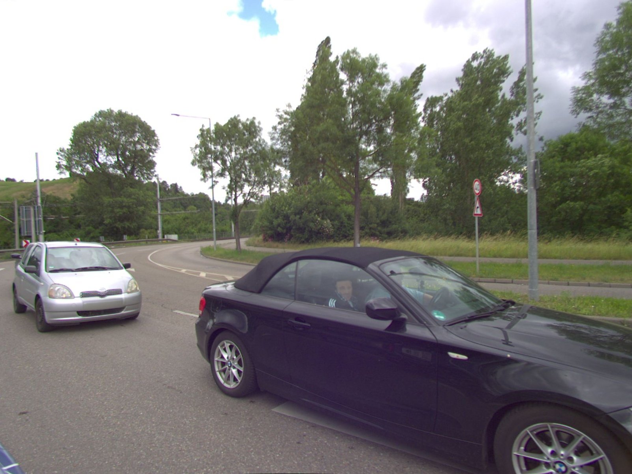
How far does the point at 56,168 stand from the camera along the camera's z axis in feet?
220

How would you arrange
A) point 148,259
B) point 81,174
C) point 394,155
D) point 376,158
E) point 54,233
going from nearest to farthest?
point 394,155
point 376,158
point 148,259
point 81,174
point 54,233

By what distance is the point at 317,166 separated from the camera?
1899 cm

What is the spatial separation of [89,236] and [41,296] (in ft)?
243

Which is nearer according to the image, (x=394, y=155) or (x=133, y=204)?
(x=394, y=155)

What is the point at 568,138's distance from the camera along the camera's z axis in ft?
124

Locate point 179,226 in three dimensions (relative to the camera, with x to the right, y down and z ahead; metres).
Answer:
(-26.40, -1.87, 74.41)

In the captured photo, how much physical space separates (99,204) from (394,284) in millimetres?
76746

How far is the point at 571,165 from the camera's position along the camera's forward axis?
3573 centimetres

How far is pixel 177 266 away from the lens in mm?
22642

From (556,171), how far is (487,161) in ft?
29.9

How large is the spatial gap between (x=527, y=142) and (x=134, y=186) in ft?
254

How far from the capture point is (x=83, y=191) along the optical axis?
66486mm

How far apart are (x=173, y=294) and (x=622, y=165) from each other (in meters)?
38.8

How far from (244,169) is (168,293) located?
47.3 ft

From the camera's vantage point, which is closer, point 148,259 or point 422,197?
point 148,259

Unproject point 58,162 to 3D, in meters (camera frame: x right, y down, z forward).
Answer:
(-46.34, -13.08, 68.00)

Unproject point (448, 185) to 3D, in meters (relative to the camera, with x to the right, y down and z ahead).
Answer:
(14.19, -5.38, 43.27)

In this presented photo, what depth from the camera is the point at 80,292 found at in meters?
6.38

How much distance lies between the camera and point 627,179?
35112 mm

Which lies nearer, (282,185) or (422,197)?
(282,185)

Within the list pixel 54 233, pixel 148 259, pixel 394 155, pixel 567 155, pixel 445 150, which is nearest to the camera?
pixel 394 155

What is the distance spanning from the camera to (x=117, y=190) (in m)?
71.8
